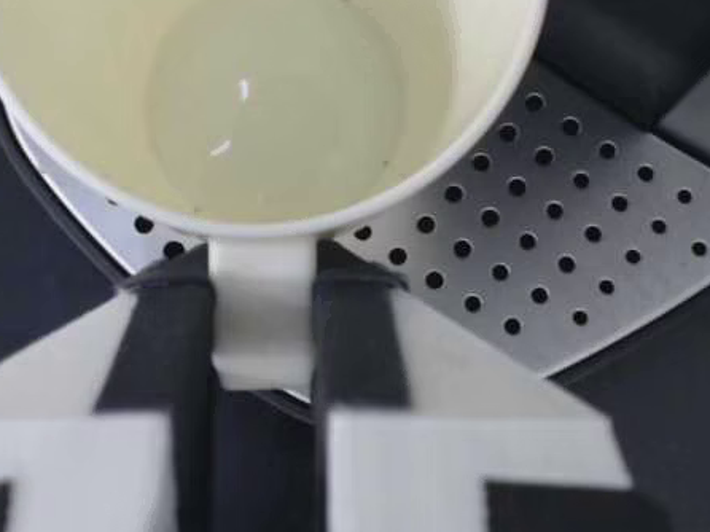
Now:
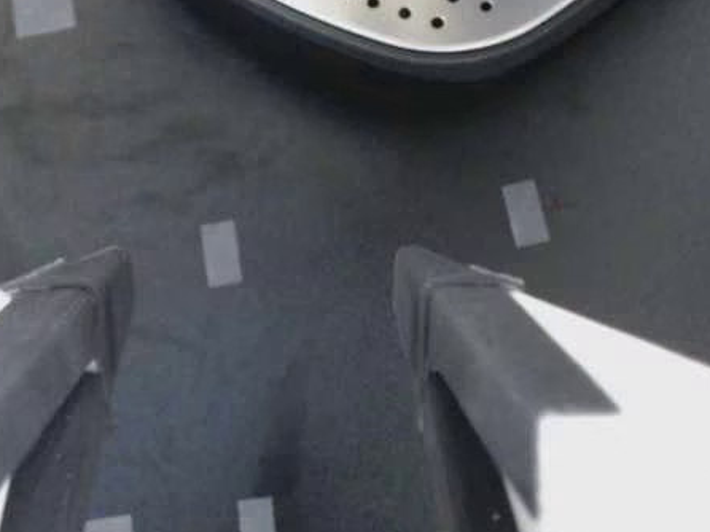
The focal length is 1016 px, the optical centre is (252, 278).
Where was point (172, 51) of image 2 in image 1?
[43, 285]
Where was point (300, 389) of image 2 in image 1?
out of view
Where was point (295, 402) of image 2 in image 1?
out of view
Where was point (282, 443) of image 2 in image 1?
out of view
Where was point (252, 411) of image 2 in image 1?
out of view
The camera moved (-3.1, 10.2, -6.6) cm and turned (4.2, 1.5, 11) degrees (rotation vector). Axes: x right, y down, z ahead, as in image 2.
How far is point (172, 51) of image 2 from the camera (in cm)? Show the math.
In image 1: (43, 285)
Lens distortion: small
Corrected for the turn = (43, 285) rotated by (-4.2, -1.5, -11) degrees = (27, 402)
Parallax in y = 402 − 51 = 351 px
Pixels from centre = 402 − 278 = 124 px
Depth = (focal length × move down − pixels from centre × move ahead) ÷ parallax = (1016 × 10.2 − 124 × (-6.6)) ÷ 351 = (10363.2 − (-818.4)) ÷ 351 = 11181.6 ÷ 351 = 31.9 cm
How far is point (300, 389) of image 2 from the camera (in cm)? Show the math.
In image 1: out of view, so can't triangulate
Depth by eye ≈ 28.9 cm
